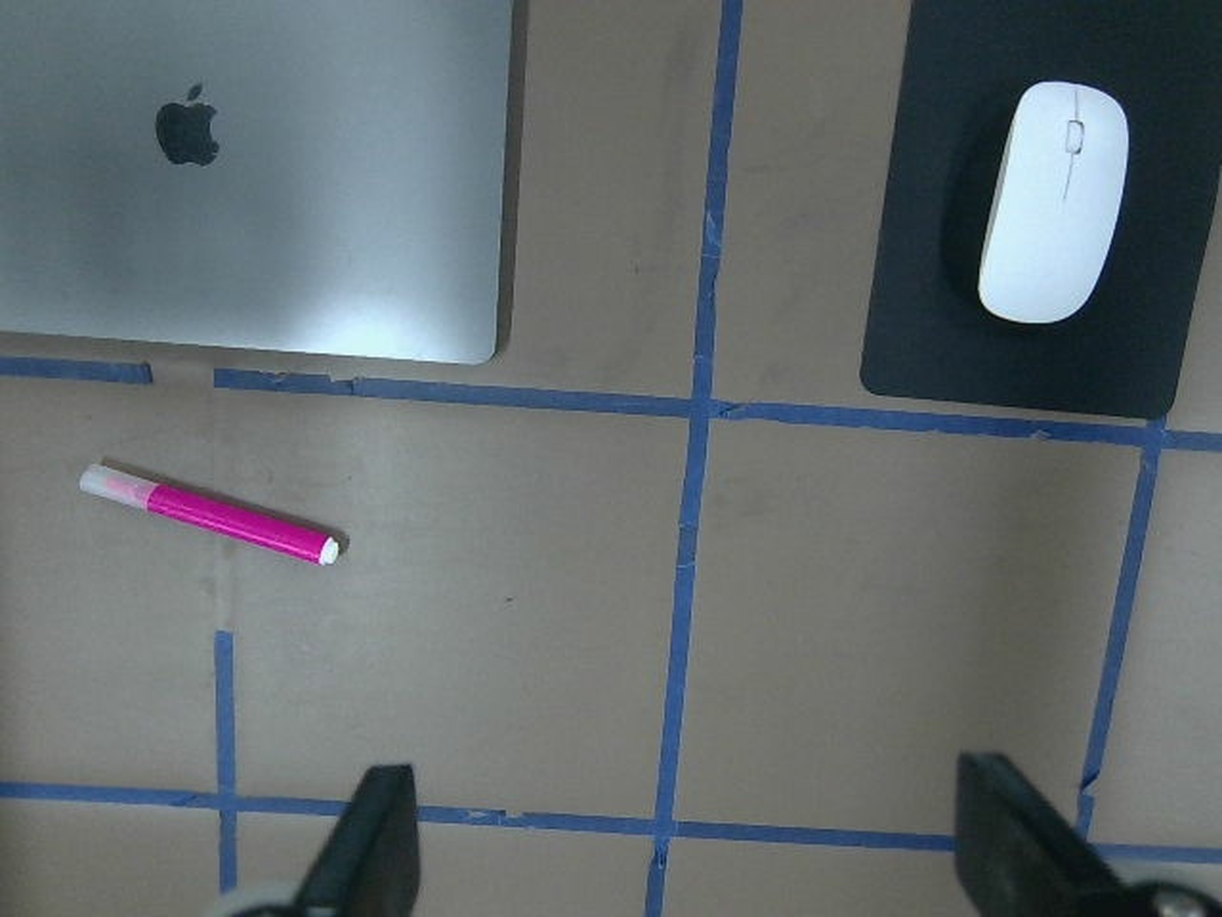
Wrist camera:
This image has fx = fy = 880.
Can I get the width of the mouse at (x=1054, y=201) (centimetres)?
6.2cm
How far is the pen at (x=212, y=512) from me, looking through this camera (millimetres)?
456mm
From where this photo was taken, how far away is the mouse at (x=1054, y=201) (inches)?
16.4in
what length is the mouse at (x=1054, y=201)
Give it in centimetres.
11.3cm
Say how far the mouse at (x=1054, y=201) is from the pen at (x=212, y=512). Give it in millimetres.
444mm
